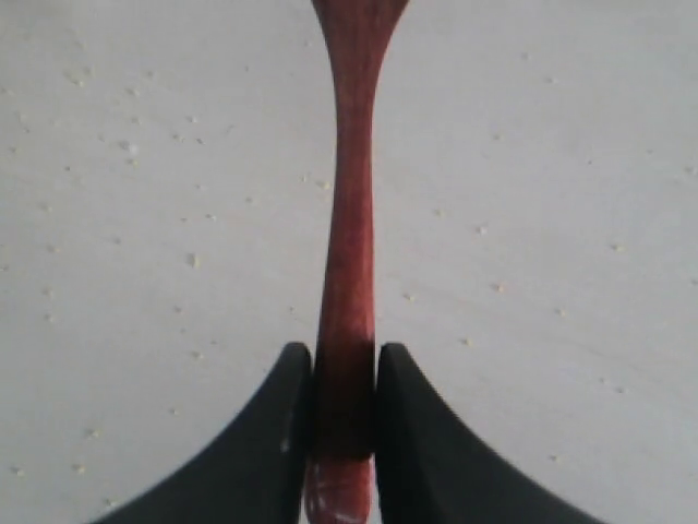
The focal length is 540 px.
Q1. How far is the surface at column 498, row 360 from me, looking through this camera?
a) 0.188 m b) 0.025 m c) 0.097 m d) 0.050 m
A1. a)

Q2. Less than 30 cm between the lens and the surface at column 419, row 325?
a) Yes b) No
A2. a)

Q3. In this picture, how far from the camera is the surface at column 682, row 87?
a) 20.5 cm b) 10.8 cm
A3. a)

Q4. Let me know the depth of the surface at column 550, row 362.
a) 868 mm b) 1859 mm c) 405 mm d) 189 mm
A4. d)

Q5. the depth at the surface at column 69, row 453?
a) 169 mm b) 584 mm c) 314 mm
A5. a)

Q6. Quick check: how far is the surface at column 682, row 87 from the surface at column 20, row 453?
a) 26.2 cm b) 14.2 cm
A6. a)

